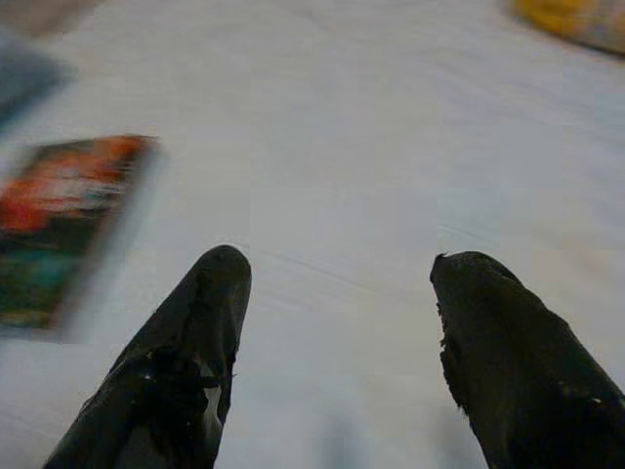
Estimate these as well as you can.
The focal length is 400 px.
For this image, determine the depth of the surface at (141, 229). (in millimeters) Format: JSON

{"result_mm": 295}

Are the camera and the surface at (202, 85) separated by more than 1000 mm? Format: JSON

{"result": false}

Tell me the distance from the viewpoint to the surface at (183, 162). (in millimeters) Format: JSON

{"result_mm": 341}

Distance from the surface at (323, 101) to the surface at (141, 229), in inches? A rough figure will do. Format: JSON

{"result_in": 8}

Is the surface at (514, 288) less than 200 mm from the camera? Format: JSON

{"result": true}

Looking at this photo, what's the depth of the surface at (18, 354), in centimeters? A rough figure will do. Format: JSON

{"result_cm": 24}

